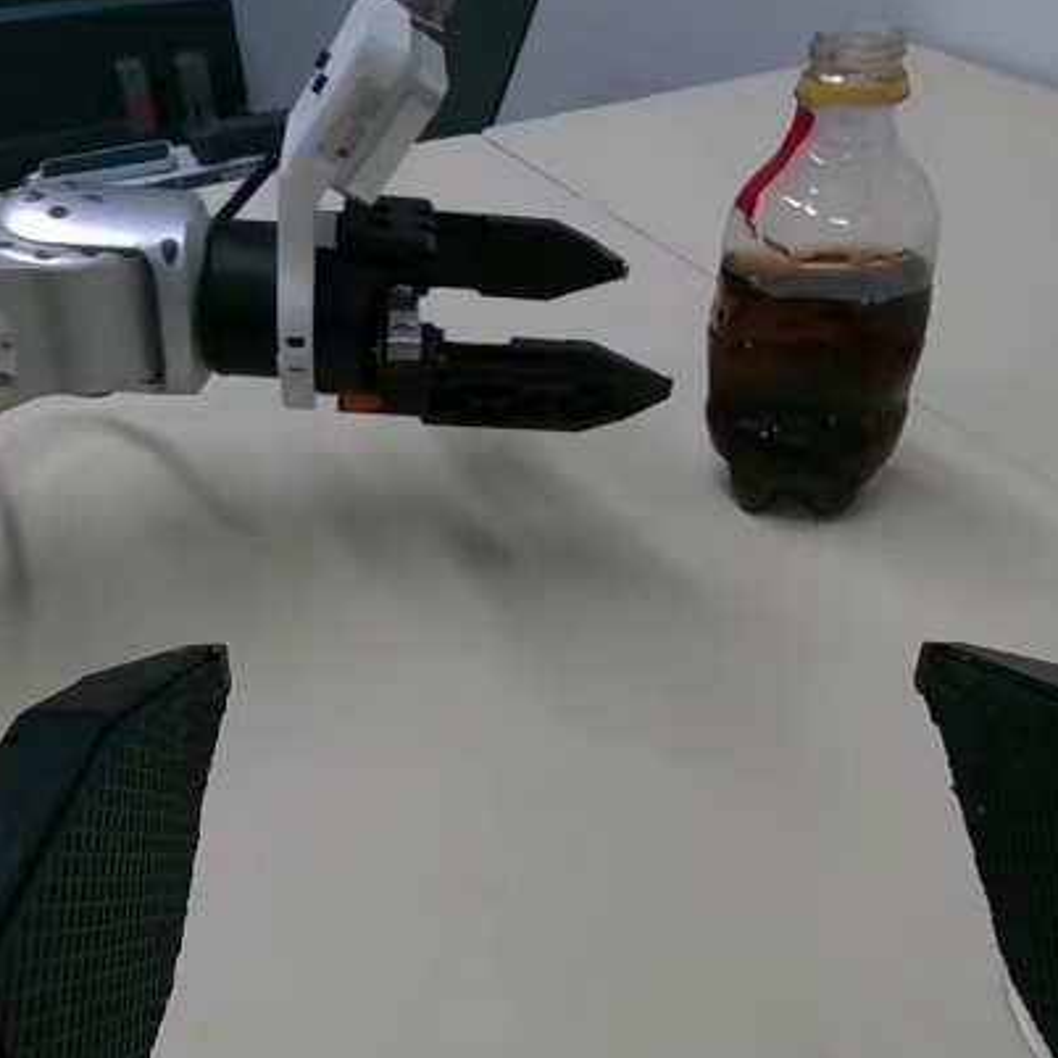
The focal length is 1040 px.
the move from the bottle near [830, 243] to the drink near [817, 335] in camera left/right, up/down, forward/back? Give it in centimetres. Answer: Left: 0.0 cm, down: 2.5 cm, forward: 1.2 cm
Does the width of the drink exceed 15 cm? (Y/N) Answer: N
